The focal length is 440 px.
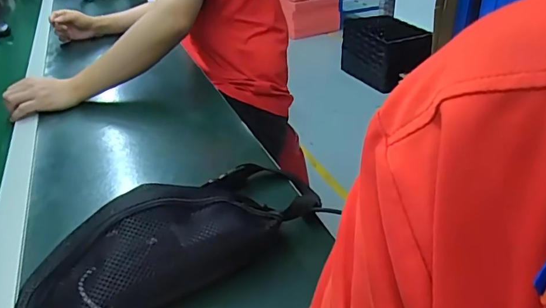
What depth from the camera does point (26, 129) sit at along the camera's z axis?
74.8 centimetres

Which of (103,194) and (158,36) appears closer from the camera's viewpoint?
(103,194)

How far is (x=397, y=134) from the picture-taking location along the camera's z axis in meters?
0.18

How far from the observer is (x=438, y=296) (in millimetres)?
166

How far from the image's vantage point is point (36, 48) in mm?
1107

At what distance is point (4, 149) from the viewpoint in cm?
71.5

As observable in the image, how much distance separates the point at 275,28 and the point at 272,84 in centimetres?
14.3

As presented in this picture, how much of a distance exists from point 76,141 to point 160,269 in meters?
0.42

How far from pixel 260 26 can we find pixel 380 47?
1.63 m

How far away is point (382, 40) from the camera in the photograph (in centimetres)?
252.9

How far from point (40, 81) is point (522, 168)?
84.1cm

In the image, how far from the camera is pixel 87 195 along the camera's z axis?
60.6 cm

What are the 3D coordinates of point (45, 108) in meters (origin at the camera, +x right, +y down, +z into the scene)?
(-0.417, -0.084, 0.792)

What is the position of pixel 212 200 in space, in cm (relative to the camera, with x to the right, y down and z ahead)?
(-6.6, 5.0, 48.1)

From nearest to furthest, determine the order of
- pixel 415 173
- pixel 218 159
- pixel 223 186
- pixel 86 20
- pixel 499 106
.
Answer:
pixel 499 106 < pixel 415 173 < pixel 223 186 < pixel 218 159 < pixel 86 20

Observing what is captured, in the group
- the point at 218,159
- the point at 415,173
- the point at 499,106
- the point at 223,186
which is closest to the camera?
the point at 499,106

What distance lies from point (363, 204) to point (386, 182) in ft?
0.06

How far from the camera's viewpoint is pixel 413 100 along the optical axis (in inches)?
7.06

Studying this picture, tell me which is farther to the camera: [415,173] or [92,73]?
[92,73]

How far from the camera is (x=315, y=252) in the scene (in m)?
0.52

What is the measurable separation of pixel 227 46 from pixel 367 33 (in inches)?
71.20

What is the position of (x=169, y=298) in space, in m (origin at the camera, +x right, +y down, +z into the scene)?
(-0.100, 0.139, 0.426)

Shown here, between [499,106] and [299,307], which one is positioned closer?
[499,106]
